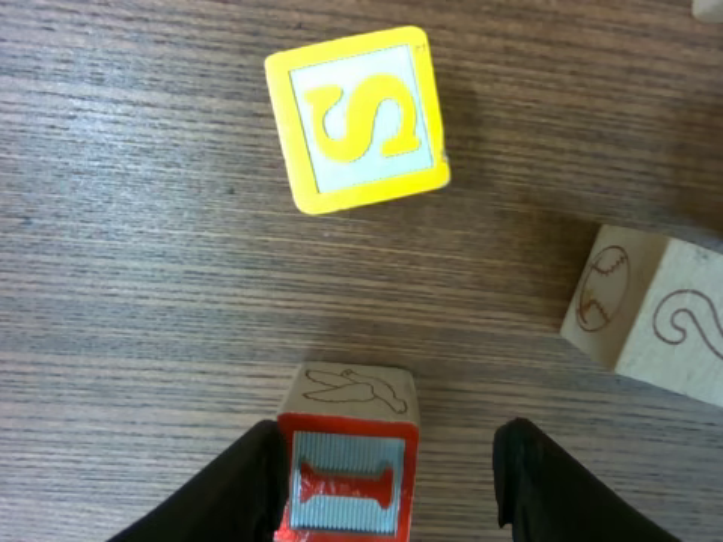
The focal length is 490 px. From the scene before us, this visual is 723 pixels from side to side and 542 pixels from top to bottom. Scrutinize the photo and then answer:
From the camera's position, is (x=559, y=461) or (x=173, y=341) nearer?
(x=559, y=461)

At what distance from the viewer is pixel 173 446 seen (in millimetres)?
135

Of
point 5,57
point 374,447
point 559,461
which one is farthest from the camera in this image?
point 5,57

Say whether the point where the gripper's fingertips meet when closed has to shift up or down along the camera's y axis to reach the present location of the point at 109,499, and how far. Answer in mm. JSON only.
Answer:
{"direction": "down", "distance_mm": 29}

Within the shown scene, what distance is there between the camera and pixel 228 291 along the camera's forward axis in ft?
0.421

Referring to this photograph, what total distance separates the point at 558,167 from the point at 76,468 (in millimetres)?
151

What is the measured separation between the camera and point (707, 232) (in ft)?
0.402

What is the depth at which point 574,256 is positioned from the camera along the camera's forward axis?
0.410 ft

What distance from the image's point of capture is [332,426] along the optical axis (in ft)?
0.330

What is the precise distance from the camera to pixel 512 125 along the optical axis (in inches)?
4.73

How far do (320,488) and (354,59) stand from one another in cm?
8.5

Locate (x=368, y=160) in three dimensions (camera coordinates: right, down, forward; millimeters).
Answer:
(1, -21, 92)

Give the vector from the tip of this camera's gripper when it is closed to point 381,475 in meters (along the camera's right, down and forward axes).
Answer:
(-0.002, 0.008, 0.006)

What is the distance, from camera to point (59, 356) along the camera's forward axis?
132 mm

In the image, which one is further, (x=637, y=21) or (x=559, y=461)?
(x=637, y=21)

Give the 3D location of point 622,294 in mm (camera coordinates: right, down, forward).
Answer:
(57, 5, 103)

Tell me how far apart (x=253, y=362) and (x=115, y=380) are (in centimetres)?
3.7

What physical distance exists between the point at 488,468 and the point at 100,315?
0.112 m

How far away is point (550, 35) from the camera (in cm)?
11.6

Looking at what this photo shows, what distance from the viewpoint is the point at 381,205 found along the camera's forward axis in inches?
4.89

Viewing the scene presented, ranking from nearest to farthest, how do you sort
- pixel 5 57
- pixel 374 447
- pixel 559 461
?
1. pixel 559 461
2. pixel 374 447
3. pixel 5 57

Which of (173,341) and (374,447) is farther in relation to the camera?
(173,341)

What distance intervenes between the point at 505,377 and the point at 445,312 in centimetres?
2.5

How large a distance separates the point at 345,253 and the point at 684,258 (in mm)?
77

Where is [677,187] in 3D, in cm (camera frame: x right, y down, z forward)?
(8.3, -2.2, 12.1)

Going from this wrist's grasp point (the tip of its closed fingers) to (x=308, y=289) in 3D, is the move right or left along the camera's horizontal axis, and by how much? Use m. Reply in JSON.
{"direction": "left", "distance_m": 0.020}

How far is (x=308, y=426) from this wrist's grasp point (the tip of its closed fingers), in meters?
0.018
